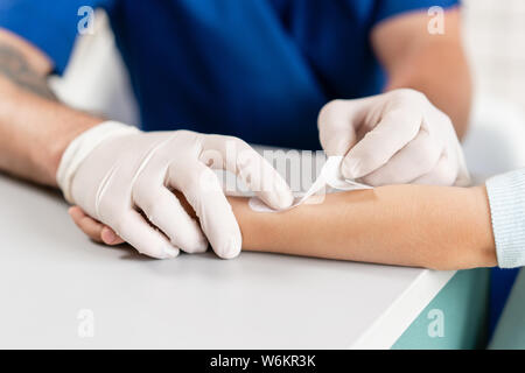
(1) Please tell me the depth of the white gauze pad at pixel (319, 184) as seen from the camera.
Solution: approx. 66.0 centimeters
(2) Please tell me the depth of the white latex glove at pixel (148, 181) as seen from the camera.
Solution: approx. 66.1 centimeters
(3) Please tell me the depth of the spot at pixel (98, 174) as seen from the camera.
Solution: approx. 69.7 centimeters
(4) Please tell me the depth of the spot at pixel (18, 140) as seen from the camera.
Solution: approx. 82.3 centimeters
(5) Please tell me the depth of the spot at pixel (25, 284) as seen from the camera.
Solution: approx. 62.8 centimeters
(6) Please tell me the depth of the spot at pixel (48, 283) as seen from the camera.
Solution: approx. 62.8 centimeters
